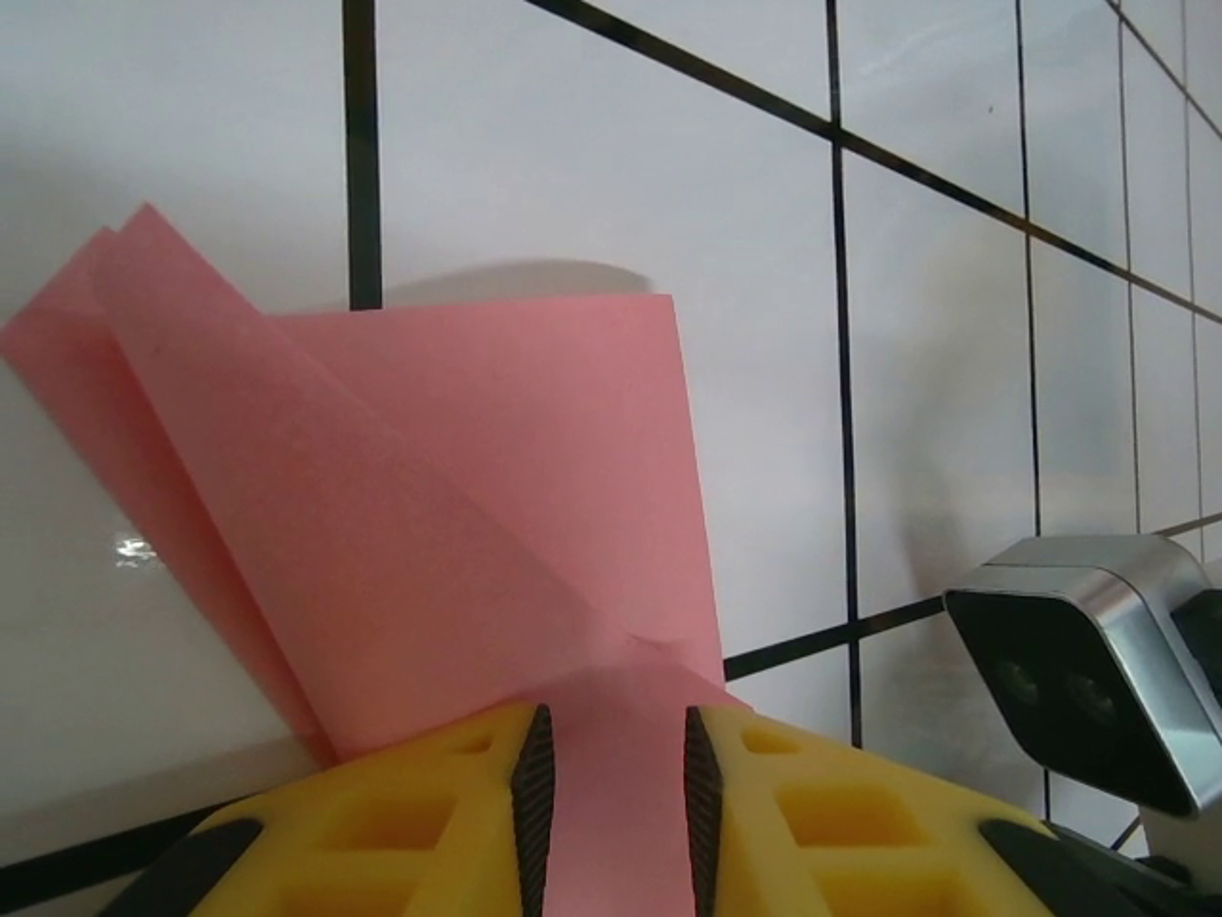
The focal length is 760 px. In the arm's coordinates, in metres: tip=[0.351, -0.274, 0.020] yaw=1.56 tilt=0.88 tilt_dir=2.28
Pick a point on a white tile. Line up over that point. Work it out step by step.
White tile: at (927, 65)
Where the gripper would land: (581, 726)
Gap right in the picture ≈ 0.107 m
Gap up in the picture ≈ 0.135 m
Picture right, in the arm's axes = (cos(yaw), sin(yaw)) = (cos(1.56), sin(1.56)) = (0.011, 1.000)
Picture up, in the arm's axes = (-sin(yaw), cos(yaw)) = (-1.000, 0.011)
Move = gap right · picture right + gap up · picture up = 0.107 · (0.011, 1.000) + 0.135 · (-1.000, 0.011) = (-0.134, 0.108) m
Goal = tip + move = (0.351, -0.274) + (-0.134, 0.108) = (0.217, -0.166) m
Length of the move = √((-0.134)² + 0.108²) = 0.172 m
Lined up before moving (within 0.02 m)? 0.172 ≥ 0.02, so no
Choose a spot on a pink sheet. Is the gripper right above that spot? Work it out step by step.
Pink sheet: at (430, 514)
Where the gripper would land: (581, 726)
Gap right in the picture ≈ -0.022 m
Gap up in the picture ≈ 0.028 m
Picture right, in the arm's axes = (cos(yaw), sin(yaw)) = (cos(1.56), sin(1.56)) = (0.011, 1.000)
Picture up, in the arm's axes = (-sin(yaw), cos(yaw)) = (-1.000, 0.011)
Move = gap right · picture right + gap up · picture up = -0.022 · (0.011, 1.000) + 0.028 · (-1.000, 0.011) = (-0.028, -0.022) m
Goal = tip + move = (0.351, -0.274) + (-0.028, -0.022) = (0.323, -0.296) m
Length of the move = √((-0.028)² + (-0.022)²) = 0.036 m
Lined up (within 0.02 m)? 0.036 ≥ 0.02, so no
